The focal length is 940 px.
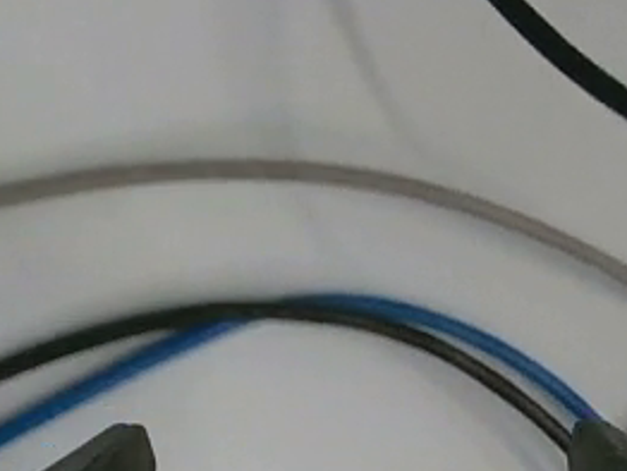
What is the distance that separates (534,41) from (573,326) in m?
0.10

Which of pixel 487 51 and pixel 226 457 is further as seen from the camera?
pixel 487 51

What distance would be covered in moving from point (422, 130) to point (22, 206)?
4.86 inches

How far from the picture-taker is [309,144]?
0.29 metres

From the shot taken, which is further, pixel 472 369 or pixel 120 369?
pixel 472 369

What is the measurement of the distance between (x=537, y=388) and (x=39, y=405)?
160 millimetres

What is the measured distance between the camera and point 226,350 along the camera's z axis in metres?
0.27

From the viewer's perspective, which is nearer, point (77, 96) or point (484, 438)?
point (77, 96)

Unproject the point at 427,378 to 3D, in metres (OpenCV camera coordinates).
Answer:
(0.036, 0.046, 0.293)

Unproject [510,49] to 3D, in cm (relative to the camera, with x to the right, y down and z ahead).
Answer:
(6.6, -6.1, 31.5)

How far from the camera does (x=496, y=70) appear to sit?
0.31m

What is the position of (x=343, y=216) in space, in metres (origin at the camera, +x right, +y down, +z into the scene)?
(0.009, -0.005, 0.288)

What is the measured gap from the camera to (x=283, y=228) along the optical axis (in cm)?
28.0

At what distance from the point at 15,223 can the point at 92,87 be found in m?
0.04

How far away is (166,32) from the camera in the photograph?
273 mm

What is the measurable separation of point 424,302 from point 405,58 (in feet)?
0.25

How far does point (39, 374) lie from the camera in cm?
25.2

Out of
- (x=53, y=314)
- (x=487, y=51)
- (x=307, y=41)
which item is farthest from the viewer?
(x=487, y=51)

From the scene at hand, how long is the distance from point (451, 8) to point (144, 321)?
5.57 inches

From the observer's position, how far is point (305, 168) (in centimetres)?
28.2

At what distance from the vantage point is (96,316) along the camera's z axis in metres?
0.26

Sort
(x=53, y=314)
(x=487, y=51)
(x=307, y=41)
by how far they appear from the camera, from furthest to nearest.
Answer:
(x=487, y=51)
(x=307, y=41)
(x=53, y=314)

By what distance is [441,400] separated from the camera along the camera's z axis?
29.4 cm
